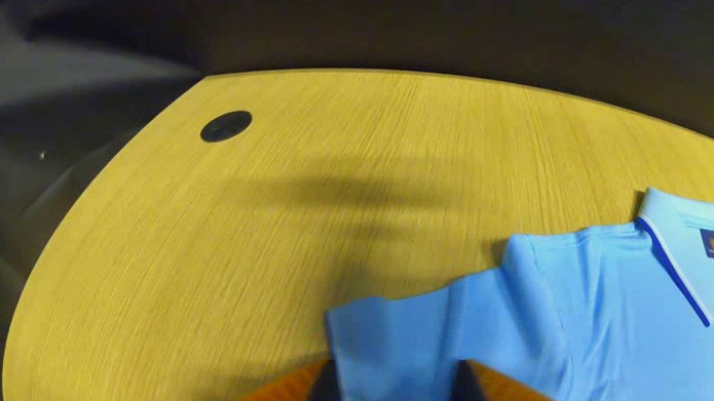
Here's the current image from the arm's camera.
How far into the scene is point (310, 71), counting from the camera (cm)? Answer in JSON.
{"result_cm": 35.6}
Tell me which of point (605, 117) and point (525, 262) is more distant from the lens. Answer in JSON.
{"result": "point (605, 117)"}
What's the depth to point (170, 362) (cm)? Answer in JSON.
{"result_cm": 13.8}
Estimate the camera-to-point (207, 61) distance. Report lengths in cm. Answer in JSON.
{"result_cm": 35.6}
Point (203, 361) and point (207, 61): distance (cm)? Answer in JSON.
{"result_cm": 38.5}
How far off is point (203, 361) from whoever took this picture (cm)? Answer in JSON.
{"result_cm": 13.8}
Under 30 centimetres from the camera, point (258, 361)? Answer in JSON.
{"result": true}
